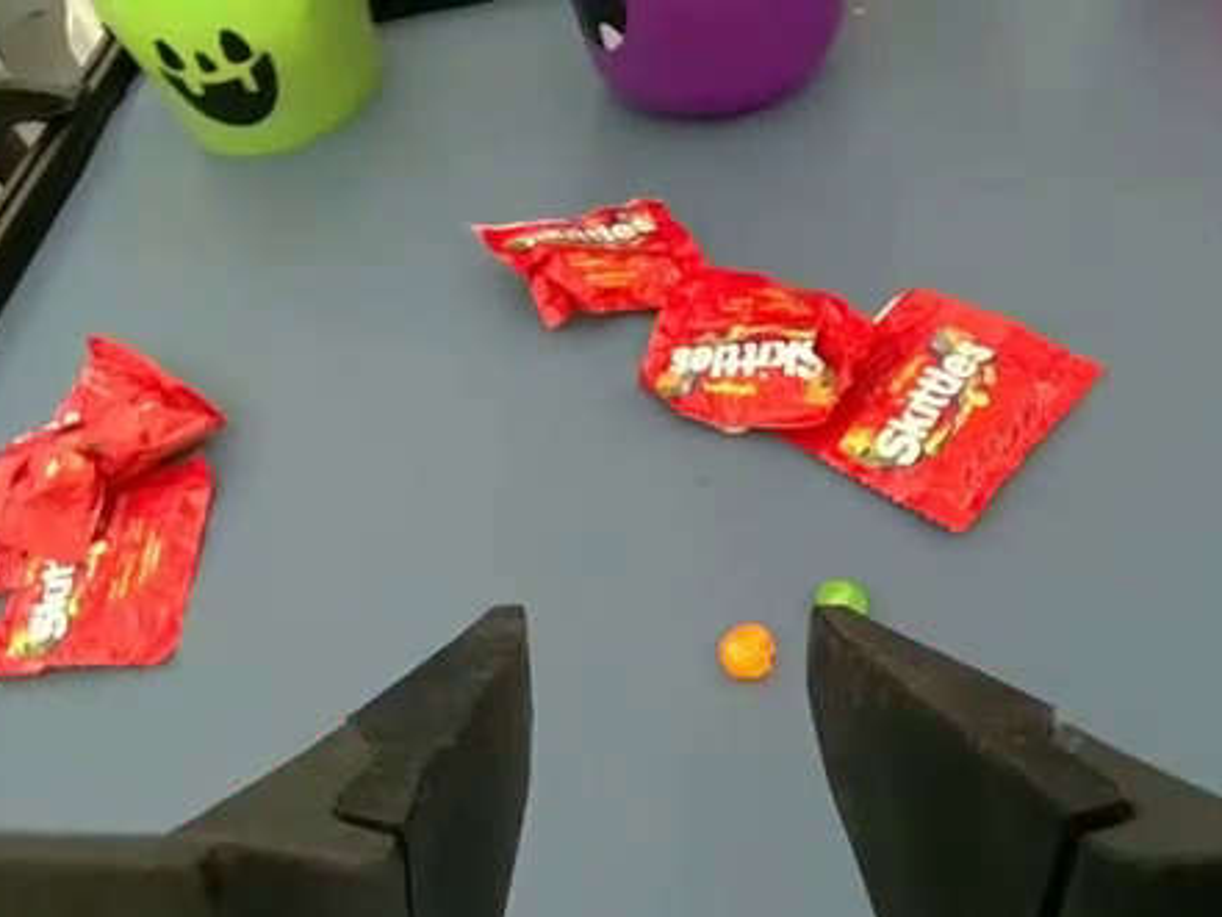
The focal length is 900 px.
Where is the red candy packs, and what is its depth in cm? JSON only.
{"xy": [860, 375], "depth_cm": 30.5}
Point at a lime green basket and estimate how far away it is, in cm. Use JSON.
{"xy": [242, 65], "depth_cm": 42.5}
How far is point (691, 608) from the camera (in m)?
0.273
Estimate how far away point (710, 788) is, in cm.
24.1
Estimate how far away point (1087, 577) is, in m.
0.255
